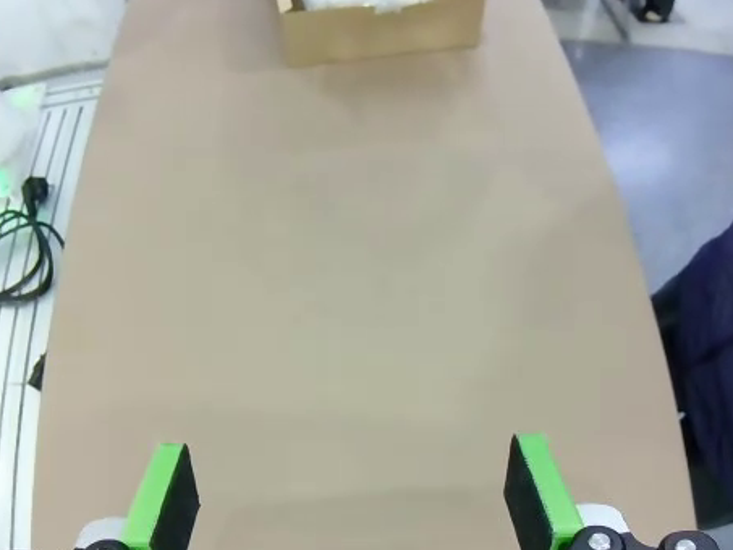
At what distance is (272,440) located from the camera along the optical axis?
482mm

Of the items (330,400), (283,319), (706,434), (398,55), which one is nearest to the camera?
(330,400)

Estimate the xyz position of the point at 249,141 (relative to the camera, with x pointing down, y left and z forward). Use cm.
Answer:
(-14.8, 12.8, 63.3)

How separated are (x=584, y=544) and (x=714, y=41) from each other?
2712 mm

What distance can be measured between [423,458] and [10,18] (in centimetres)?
199.3

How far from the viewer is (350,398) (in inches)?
19.67

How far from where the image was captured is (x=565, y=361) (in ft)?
1.68

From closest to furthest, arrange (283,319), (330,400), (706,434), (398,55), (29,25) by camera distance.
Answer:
1. (330,400)
2. (283,319)
3. (706,434)
4. (398,55)
5. (29,25)

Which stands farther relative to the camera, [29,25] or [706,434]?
[29,25]

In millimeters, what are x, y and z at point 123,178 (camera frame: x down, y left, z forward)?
(-108, 269, 614)

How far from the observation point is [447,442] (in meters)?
0.48

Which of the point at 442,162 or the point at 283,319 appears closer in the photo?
the point at 283,319

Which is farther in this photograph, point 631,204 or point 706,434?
point 631,204

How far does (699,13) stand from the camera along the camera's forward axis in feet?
7.23

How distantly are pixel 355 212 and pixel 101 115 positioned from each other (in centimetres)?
35.1

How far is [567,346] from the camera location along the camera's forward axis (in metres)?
0.52

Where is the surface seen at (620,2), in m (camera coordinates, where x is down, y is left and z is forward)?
(-1.167, -1.094, 2.185)

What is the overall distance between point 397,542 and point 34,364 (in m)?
0.48

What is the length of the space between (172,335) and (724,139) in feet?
6.71

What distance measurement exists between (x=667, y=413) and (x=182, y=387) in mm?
444

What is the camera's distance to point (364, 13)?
24.83 inches

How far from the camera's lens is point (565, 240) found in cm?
57.2

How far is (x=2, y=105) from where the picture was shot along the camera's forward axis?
2.499 ft
